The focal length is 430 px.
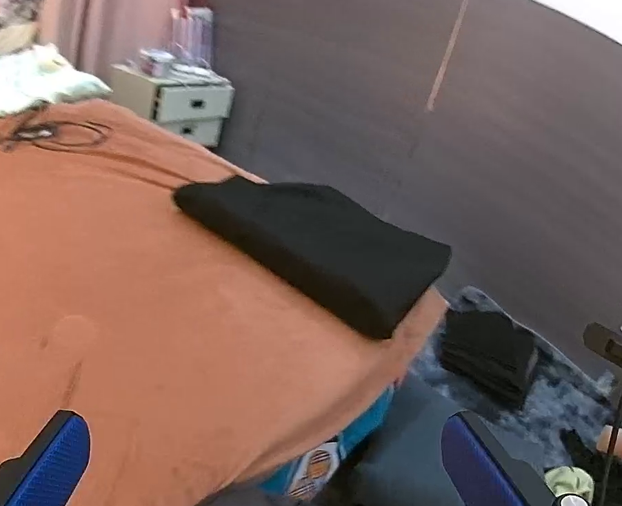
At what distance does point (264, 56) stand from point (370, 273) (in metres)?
1.402

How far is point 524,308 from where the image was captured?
4.532 feet

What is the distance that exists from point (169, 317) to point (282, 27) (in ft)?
4.891

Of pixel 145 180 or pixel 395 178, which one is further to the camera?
pixel 395 178

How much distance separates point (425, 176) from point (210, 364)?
121.0 cm

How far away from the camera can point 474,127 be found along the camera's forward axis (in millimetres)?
1303

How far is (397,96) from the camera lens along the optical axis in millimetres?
1421

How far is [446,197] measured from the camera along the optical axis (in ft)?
4.716

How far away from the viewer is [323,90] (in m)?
1.577

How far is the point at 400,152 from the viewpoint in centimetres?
148.5

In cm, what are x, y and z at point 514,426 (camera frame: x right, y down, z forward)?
(61.6, 48.8, 106.6)

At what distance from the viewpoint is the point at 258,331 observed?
507 millimetres

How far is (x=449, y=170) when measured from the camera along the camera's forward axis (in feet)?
4.597

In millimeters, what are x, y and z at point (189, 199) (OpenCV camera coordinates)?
(-189, -86, 645)

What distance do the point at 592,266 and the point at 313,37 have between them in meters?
1.316

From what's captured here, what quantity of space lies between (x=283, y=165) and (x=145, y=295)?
1.362m

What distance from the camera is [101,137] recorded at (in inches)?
33.05

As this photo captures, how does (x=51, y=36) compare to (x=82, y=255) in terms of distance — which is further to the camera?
(x=51, y=36)

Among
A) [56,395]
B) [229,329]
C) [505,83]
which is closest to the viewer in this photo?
[56,395]

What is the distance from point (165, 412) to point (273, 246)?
290 mm

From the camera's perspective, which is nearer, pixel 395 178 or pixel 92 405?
pixel 92 405

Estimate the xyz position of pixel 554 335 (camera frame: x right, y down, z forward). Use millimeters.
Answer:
(902, 278, 1341)

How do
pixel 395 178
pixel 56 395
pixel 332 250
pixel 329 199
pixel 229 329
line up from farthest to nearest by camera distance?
pixel 395 178 → pixel 329 199 → pixel 332 250 → pixel 229 329 → pixel 56 395
